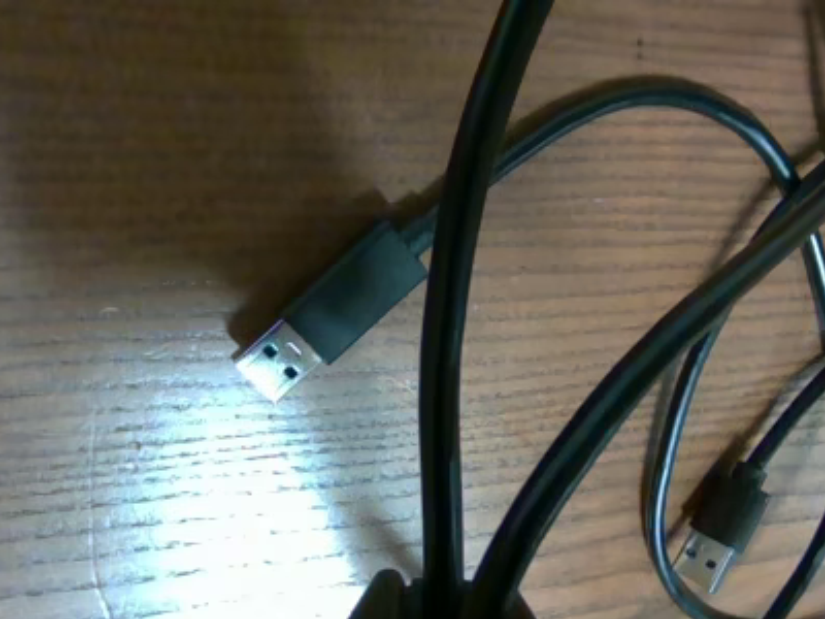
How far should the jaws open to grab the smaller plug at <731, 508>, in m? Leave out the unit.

0.017

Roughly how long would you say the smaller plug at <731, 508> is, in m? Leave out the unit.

0.038

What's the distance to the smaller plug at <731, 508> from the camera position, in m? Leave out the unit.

0.182

